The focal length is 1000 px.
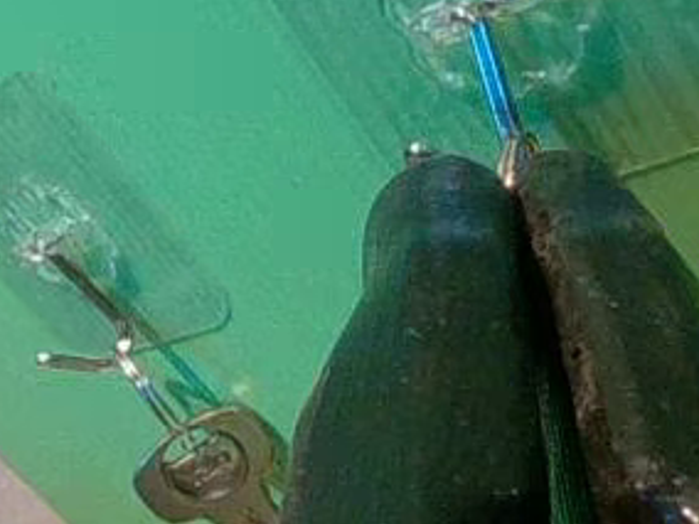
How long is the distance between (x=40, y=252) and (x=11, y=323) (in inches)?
1.36

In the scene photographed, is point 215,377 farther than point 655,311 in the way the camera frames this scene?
Yes

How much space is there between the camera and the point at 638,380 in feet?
0.21

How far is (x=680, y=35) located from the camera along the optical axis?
10.8 centimetres

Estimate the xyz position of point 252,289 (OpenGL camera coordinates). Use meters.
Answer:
(-0.017, -0.004, -0.179)

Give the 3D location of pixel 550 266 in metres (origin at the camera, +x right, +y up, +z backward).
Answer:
(0.016, 0.000, -0.080)

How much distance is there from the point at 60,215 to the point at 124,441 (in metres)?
0.07

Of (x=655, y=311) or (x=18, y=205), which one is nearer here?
(x=655, y=311)

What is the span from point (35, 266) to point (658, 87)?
13.9 cm

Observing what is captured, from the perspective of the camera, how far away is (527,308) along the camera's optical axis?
0.08 m

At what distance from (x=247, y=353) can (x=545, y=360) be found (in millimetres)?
122

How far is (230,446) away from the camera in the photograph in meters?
0.21

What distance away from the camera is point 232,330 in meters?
0.19

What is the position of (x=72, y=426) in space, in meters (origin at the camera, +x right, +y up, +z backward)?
(-0.067, -0.039, -0.255)

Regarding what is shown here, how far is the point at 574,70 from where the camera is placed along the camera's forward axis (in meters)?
0.12

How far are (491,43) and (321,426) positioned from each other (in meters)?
0.06

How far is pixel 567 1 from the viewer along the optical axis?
0.11m

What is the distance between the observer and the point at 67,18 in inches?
6.08

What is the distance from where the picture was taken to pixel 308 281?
0.17 meters

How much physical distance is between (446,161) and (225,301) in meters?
0.09
